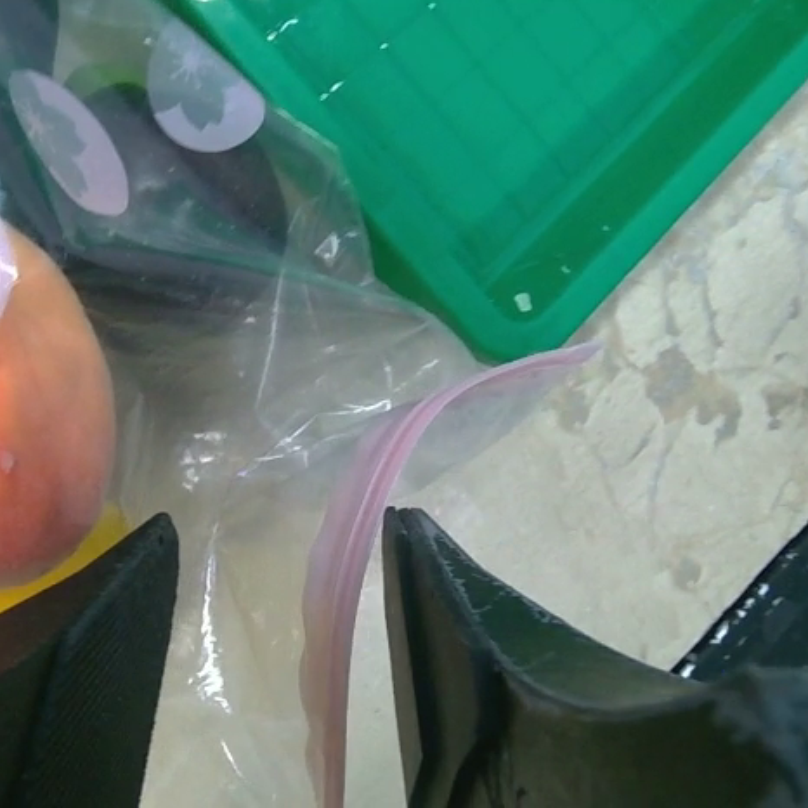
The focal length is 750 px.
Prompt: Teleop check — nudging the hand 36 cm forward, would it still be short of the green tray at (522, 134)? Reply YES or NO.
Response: NO

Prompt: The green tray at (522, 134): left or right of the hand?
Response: right

